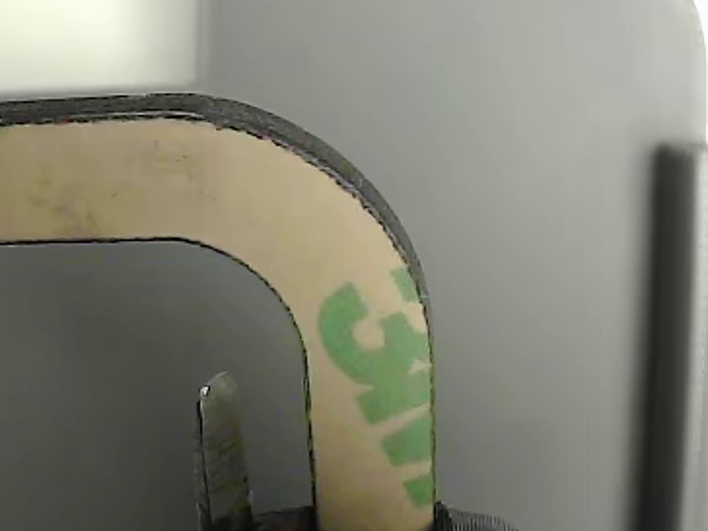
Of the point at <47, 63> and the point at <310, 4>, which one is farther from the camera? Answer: point at <47, 63>
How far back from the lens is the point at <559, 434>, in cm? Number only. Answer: 22.5
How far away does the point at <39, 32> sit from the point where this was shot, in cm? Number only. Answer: 25.5
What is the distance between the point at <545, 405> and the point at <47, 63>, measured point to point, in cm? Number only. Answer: 11.7
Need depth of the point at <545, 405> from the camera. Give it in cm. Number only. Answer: 22.5
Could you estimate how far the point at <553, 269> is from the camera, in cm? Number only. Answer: 22.2
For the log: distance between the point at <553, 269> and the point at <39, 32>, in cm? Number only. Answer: 11.2
